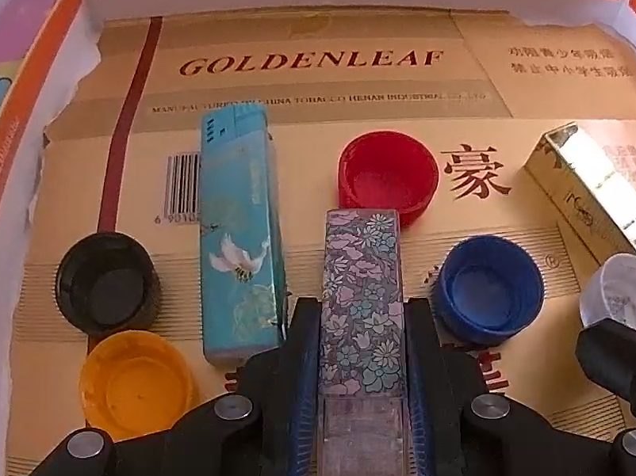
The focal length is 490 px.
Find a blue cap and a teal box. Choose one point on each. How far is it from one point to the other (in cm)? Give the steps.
Blue cap: at (487, 292), depth ≈ 13.7 cm
Teal box: at (240, 242), depth ≈ 12.9 cm
Offset across the image ≈ 7.1 cm
Depth offset = 13.7 − 12.9 = 0.8 cm
Distance = √(offset across the image² + depth offset²) = √(7.1² + 0.8²) = 7.1 cm
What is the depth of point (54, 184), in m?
0.144
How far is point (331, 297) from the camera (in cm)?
11.4
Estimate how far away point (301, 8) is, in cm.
22.5
